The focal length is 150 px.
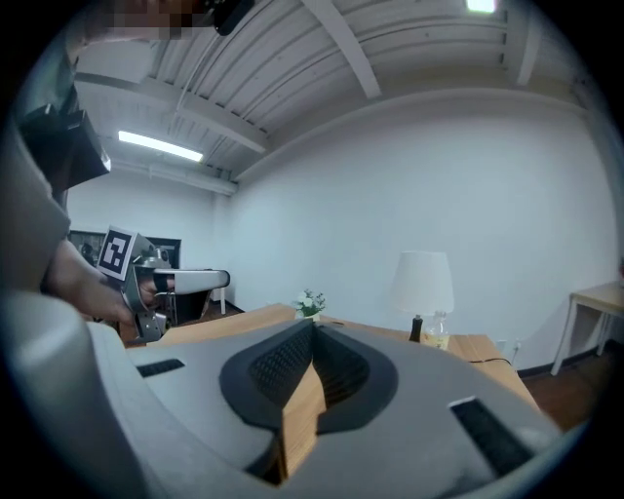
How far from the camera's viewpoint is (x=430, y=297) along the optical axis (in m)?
0.282

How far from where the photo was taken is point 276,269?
1.701 metres

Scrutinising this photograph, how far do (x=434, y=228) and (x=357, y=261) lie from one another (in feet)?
2.003

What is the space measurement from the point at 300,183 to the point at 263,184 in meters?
0.711

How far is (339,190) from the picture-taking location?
49.20 inches

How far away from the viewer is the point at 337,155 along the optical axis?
4.135ft

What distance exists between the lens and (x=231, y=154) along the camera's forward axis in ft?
7.058

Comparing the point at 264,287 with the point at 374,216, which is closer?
the point at 374,216

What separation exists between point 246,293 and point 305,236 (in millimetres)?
1422

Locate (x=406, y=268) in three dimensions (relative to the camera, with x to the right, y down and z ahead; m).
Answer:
(0.245, 0.060, 0.343)

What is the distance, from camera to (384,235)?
1023 mm

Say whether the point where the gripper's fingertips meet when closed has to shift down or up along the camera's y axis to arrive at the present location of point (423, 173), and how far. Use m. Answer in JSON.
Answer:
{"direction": "up", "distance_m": 0.550}

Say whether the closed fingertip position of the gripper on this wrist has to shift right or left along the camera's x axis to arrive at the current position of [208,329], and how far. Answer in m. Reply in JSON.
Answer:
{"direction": "left", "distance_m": 0.427}

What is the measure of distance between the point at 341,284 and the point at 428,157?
1190mm

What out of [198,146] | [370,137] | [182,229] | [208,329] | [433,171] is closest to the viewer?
[208,329]

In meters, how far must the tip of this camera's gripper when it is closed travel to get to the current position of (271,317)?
0.704

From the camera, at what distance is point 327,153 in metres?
1.331

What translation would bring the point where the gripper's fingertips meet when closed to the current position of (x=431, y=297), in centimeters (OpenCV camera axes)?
(28.9, 7.1, 17.4)

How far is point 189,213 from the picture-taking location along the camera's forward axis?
7.691 ft

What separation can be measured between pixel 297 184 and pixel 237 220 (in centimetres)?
137.7

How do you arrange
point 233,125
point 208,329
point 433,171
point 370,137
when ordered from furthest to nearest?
point 233,125, point 370,137, point 433,171, point 208,329

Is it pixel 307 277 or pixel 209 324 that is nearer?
pixel 209 324

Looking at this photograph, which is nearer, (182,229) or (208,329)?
(208,329)

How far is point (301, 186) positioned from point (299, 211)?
0.280 meters

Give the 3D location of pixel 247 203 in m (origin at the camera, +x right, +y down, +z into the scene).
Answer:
(-1.021, -0.666, 2.180)

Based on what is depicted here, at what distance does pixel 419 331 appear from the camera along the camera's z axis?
1.159 feet

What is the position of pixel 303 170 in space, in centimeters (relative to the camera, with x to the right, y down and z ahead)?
(-8.8, -82.2, 150.8)
